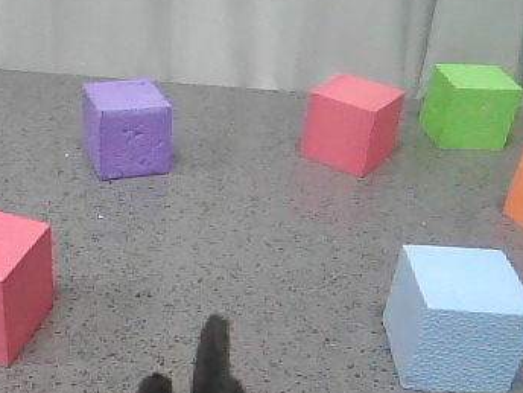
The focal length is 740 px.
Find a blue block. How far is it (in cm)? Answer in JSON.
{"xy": [459, 316], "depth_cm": 39.4}
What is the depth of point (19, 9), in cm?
74.8
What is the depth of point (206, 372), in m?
0.118
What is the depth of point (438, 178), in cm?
63.5
